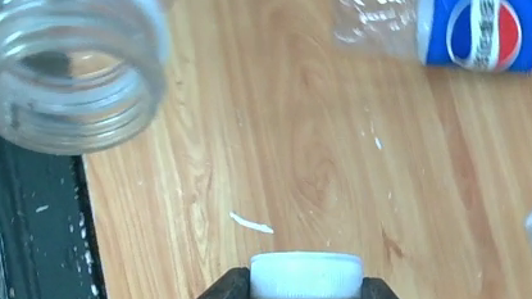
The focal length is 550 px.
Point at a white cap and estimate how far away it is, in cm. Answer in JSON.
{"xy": [307, 279], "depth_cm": 13.9}
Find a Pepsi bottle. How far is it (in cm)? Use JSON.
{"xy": [489, 17], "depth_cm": 36.2}
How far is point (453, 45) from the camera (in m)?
0.36
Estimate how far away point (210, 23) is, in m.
0.41
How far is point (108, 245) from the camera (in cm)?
39.0
